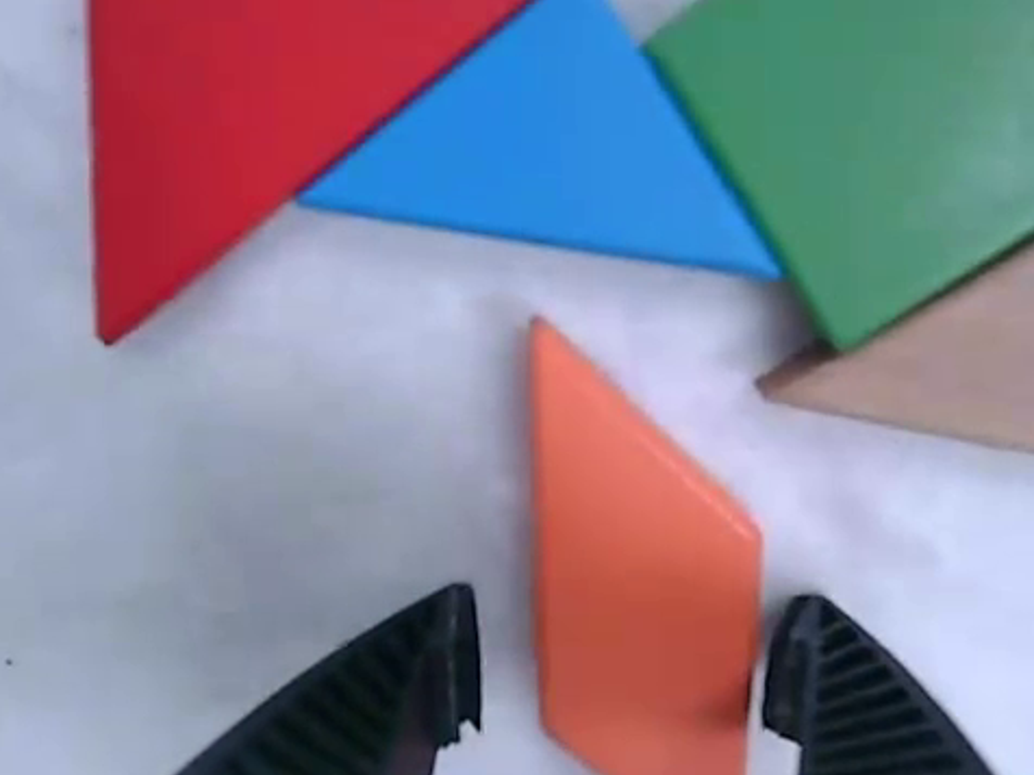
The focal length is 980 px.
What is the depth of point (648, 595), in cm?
10.4
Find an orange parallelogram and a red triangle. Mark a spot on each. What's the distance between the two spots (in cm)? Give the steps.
Orange parallelogram: at (641, 591), depth ≈ 10.4 cm
Red triangle: at (281, 81), depth ≈ 8.3 cm
Gap in the image plane ≈ 5.6 cm
Depth gap = 10.4 - 8.3 = 2.1 cm
Distance = sqrt(gap in the image plane^2 + depth gap^2) = sqrt(5.6^2 + 2.1^2) = 6.0 cm
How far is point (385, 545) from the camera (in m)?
0.110
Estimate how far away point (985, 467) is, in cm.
10.4
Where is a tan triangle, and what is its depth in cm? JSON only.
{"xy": [1009, 374], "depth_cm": 9.1}
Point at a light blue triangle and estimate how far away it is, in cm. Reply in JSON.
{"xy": [557, 157], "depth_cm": 8.3}
